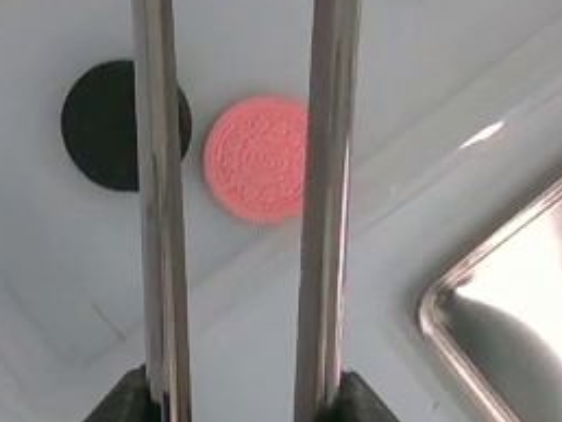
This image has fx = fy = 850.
In this picture, how far from the camera is the spot at (473, 172)?
Answer: around 0.301 metres
Distance from camera to the spot at (292, 68): does it exceed 0.21 metres? Return a boolean.
Answer: true
How much distance lies between the spot at (473, 172) and the spot at (469, 277), point to point?
Answer: around 0.037 metres
Tell me the distance between the spot at (242, 416) and the spot at (49, 175).
Answer: around 0.117 metres
